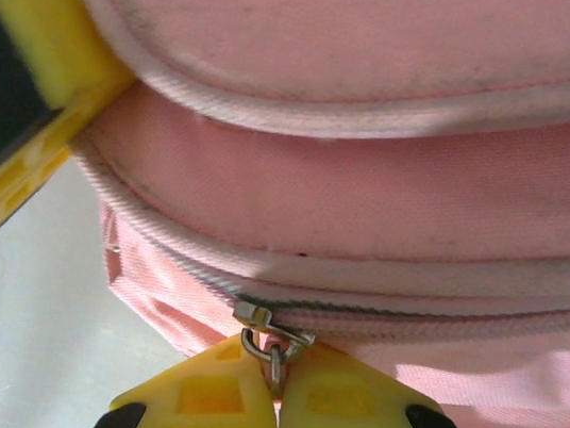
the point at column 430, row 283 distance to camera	7.6 cm
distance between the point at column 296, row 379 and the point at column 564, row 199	5.7 cm
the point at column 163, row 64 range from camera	7.5 cm
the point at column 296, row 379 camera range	7.2 cm
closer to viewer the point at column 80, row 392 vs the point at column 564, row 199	The point at column 564, row 199
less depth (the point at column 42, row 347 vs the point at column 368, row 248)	The point at column 368, row 248
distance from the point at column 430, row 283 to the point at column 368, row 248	1.2 cm
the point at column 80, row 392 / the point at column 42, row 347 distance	3.1 cm
